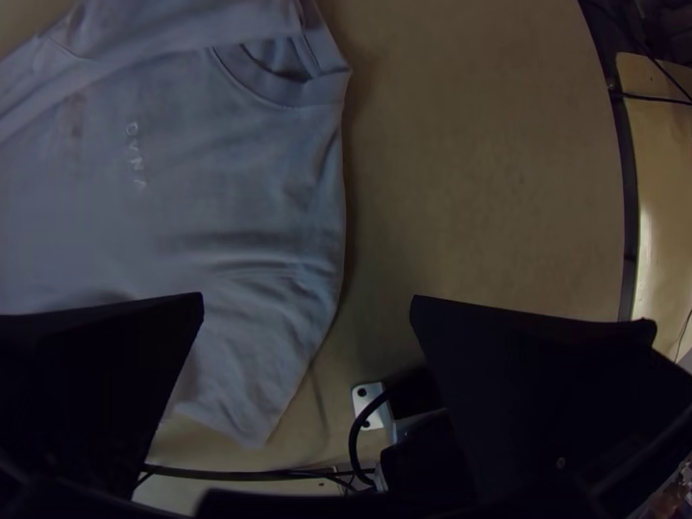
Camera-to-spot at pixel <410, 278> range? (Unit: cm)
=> 24.9 centimeters
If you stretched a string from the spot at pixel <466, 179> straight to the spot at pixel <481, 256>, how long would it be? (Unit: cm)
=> 6.2 centimeters
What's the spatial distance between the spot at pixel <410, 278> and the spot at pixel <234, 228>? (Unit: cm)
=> 13.6 centimeters
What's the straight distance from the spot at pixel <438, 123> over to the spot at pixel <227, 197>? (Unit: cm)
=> 16.3 centimeters
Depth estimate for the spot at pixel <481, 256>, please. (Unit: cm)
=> 25.0 centimeters
